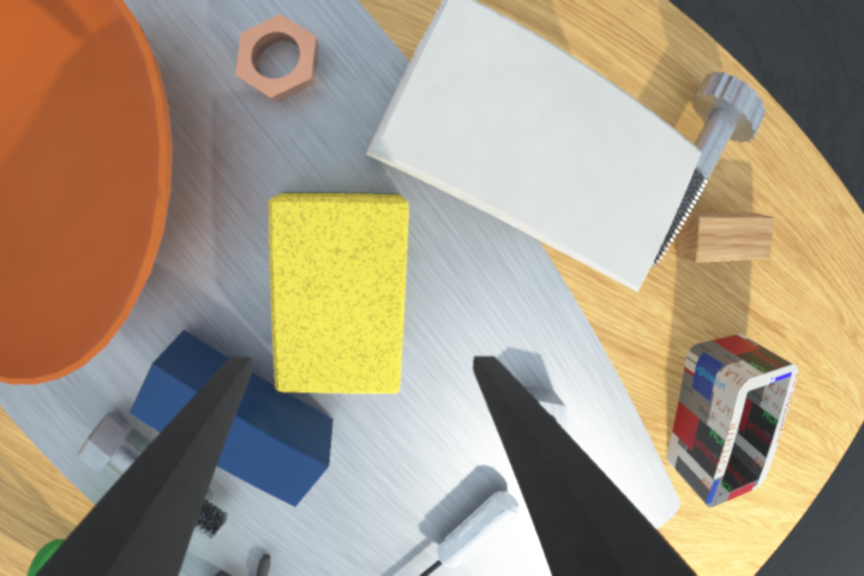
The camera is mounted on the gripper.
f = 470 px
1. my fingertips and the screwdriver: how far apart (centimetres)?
17.1 cm.
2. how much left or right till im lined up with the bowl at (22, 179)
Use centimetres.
Left: 18.0 cm.
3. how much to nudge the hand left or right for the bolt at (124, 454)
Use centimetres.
Left: 13.1 cm.
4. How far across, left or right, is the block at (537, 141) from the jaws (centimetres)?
Right: 5.2 cm.
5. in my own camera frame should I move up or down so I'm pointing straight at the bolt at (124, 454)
Down.
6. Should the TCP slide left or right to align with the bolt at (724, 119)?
Right.
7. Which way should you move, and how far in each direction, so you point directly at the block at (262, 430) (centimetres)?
Left: 4.4 cm and down: 5.2 cm.
